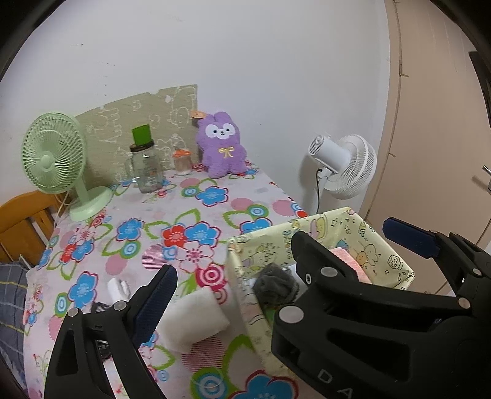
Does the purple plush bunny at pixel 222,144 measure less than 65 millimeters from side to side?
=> No
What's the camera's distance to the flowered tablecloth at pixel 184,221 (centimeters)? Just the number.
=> 38.8
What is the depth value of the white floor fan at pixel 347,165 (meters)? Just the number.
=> 0.644
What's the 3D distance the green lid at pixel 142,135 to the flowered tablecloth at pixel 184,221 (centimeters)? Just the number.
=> 25.6
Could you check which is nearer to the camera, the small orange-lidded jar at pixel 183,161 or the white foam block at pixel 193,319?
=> white foam block
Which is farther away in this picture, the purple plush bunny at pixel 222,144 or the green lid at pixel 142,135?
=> purple plush bunny
